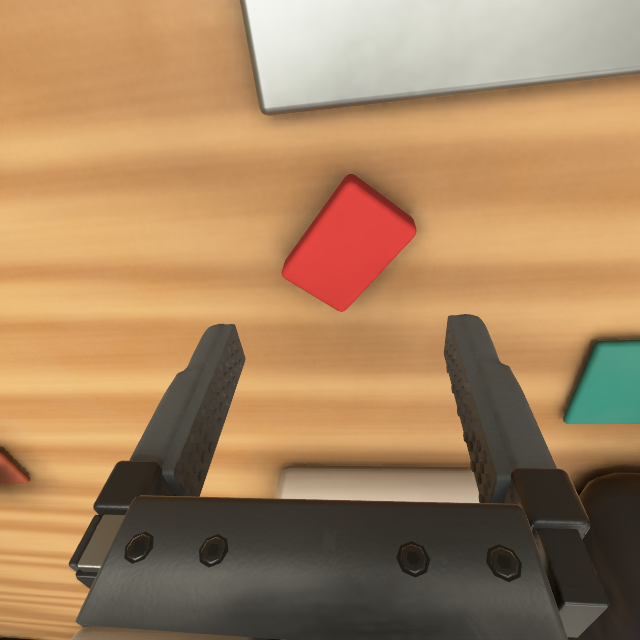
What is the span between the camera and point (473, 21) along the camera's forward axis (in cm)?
11.0

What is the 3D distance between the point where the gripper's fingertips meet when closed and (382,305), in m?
0.060

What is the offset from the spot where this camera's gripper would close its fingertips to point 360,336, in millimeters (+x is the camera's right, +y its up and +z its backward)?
(14, -2, -67)

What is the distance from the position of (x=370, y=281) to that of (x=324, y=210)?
0.035 meters

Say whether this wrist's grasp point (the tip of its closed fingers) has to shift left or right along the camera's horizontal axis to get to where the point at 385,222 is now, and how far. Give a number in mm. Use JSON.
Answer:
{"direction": "right", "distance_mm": 18}

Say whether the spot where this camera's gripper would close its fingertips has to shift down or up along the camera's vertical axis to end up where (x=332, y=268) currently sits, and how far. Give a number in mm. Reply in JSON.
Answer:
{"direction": "up", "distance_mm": 27}

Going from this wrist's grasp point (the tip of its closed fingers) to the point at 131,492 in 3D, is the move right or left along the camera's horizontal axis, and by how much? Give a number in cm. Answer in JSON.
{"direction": "left", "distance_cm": 4.6}

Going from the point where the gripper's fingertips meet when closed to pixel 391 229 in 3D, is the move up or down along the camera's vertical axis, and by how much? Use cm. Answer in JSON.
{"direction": "up", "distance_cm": 4.0}

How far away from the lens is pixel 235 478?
0.292 metres

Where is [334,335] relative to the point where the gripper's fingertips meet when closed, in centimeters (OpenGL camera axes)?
(0.1, -0.2, -6.8)

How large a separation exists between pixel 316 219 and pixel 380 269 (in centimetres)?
3.3

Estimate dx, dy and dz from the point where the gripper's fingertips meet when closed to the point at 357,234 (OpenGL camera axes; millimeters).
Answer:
(8, 39, -17)

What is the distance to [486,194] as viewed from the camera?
0.486 ft

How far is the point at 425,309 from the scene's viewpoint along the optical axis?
183 millimetres

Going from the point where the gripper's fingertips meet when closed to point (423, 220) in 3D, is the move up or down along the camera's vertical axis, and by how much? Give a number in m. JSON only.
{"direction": "up", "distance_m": 0.047}

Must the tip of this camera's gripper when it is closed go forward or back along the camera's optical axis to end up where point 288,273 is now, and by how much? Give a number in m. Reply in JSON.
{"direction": "forward", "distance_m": 0.031}

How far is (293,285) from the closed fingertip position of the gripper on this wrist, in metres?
0.059

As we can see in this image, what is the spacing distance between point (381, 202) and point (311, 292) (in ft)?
0.156

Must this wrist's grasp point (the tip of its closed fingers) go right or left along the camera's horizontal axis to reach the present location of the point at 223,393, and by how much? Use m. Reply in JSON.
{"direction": "left", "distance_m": 0.036}

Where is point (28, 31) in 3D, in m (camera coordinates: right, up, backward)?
(-0.097, 0.096, -0.128)
